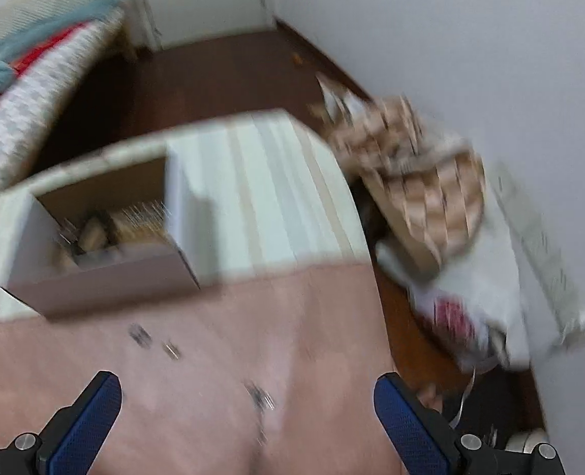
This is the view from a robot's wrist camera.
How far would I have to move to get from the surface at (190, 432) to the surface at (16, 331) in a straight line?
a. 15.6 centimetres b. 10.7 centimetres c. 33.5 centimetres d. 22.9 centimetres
d. 22.9 centimetres

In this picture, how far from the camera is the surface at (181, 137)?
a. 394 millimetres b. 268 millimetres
a. 394 millimetres

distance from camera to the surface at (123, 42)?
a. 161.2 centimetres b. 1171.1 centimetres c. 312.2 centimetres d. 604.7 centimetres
a. 161.2 centimetres

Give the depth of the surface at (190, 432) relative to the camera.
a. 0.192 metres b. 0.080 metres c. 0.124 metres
a. 0.192 metres

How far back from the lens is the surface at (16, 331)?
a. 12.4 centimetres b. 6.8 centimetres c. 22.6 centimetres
c. 22.6 centimetres

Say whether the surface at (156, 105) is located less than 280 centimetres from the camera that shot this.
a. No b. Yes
b. Yes

